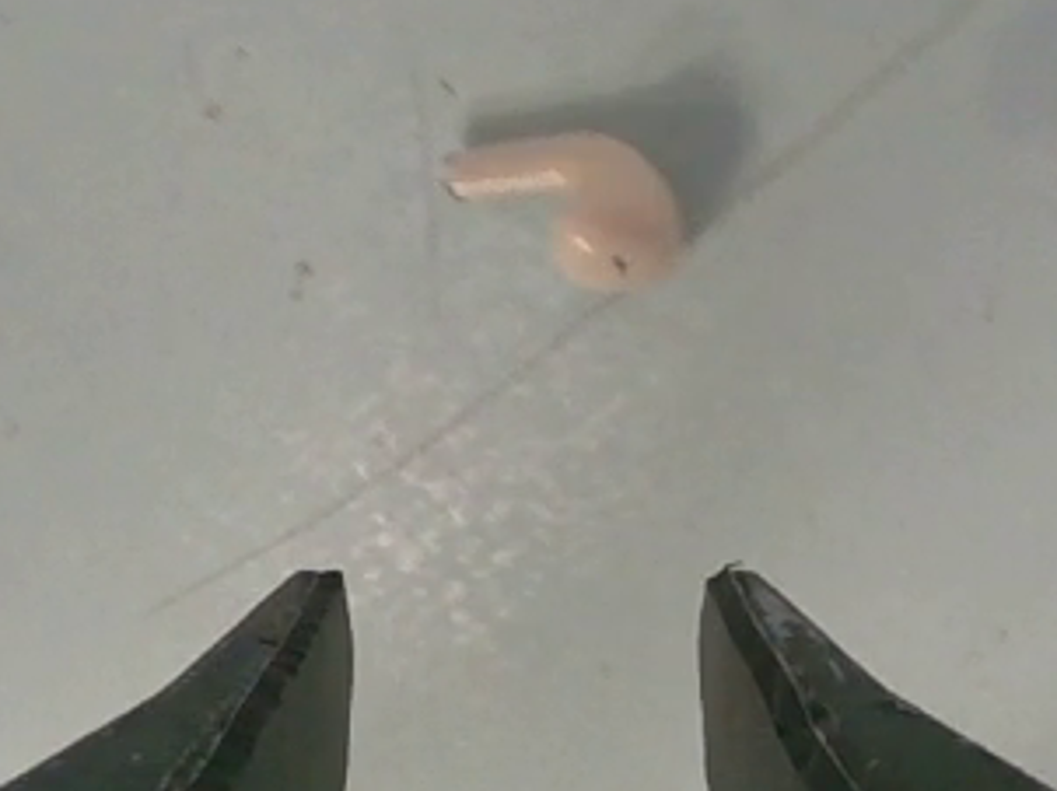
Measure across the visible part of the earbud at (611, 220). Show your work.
Real size ≈ 2.6 cm
Edge pixels: (504, 143), (674, 266)
Size in pixels = √((674 - 504)² + (266 - 143)²) = 210 px
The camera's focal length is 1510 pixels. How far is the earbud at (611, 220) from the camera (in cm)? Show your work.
Distance from the camera = focal length × real size / size in pixels = 1510 × 2.6 / 210 = 18.7 cm
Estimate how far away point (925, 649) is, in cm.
20.4
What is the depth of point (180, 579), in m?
0.267
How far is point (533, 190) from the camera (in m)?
0.188
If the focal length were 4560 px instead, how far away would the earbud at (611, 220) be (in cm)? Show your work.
Distance from the camera = focal length × real size / size in pixels = 4560 × 2.6 / 210 = 56.5 cm
